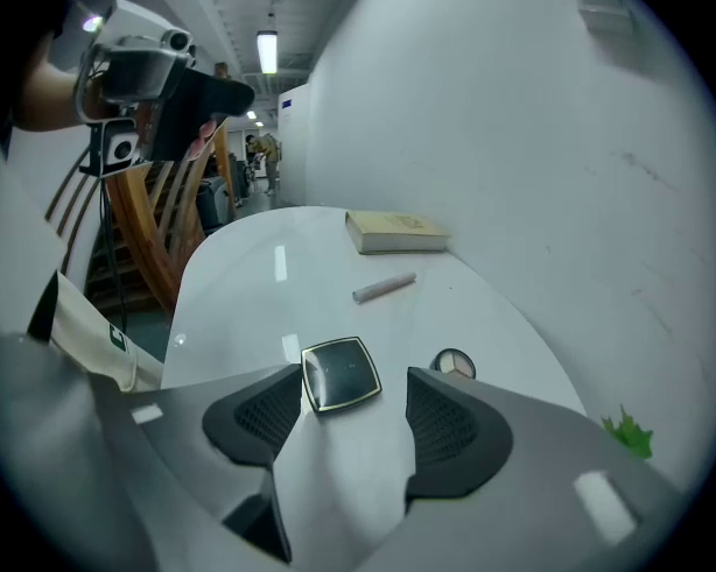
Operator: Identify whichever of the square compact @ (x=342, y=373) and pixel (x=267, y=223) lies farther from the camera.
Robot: pixel (x=267, y=223)
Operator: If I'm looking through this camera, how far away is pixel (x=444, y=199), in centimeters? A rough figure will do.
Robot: 40cm
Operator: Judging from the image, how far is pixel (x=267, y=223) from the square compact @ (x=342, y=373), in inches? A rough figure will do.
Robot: 18in
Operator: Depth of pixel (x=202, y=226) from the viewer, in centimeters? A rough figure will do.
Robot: 165cm
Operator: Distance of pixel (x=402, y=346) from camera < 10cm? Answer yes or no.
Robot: no
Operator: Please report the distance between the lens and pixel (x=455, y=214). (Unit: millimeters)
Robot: 378mm
